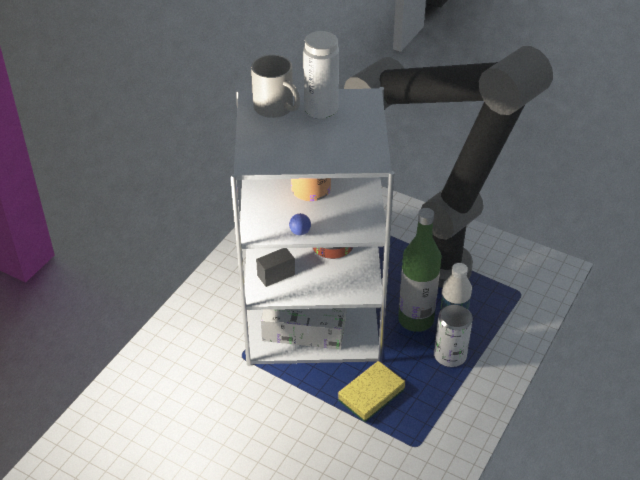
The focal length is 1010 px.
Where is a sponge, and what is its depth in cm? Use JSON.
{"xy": [371, 391], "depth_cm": 196.9}
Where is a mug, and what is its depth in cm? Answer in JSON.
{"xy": [273, 86], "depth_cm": 176.9}
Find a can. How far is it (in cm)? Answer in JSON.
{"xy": [453, 335], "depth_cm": 197.2}
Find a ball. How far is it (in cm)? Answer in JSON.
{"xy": [300, 224], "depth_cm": 180.6}
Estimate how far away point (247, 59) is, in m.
4.374
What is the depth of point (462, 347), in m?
2.003
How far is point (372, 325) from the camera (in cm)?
211.2
